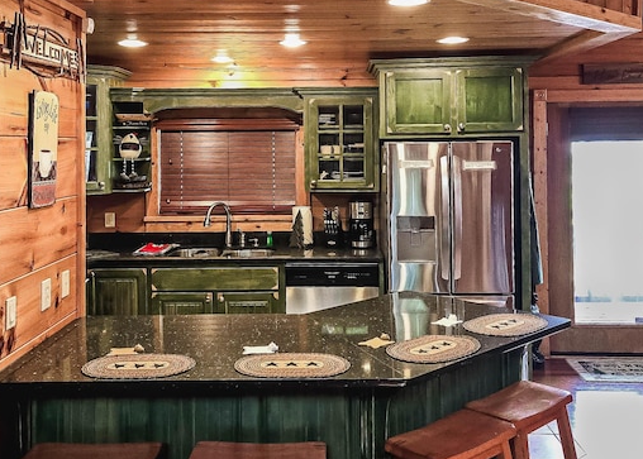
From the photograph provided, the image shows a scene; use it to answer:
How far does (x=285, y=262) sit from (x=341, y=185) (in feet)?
2.47

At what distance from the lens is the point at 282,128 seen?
19.2ft

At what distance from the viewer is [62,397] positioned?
8.41 ft

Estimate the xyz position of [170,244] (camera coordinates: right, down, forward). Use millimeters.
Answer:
(-1173, 117, 5810)

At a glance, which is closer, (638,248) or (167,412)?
(167,412)

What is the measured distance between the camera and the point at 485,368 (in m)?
3.15

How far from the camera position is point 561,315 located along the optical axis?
5.98m

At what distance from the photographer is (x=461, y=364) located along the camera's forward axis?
8.63ft

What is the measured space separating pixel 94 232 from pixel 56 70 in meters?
2.92

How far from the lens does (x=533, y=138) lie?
5.90 m

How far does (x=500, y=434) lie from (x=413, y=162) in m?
2.73

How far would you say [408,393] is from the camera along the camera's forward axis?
2.76 m

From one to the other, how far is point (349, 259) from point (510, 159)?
1278 millimetres

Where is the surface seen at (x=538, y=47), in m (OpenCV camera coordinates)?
(1.40, -1.18, 4.80)

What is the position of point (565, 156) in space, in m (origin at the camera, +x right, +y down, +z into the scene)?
(1.96, -0.59, 5.99)

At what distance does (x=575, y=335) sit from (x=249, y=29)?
362 centimetres

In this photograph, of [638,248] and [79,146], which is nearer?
[79,146]

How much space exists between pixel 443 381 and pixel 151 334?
1.21 m

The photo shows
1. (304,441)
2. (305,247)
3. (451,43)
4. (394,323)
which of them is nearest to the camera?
(304,441)

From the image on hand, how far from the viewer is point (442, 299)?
386 cm

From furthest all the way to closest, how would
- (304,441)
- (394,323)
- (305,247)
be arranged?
(305,247) → (394,323) → (304,441)

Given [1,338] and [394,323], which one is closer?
[1,338]

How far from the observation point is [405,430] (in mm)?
2762
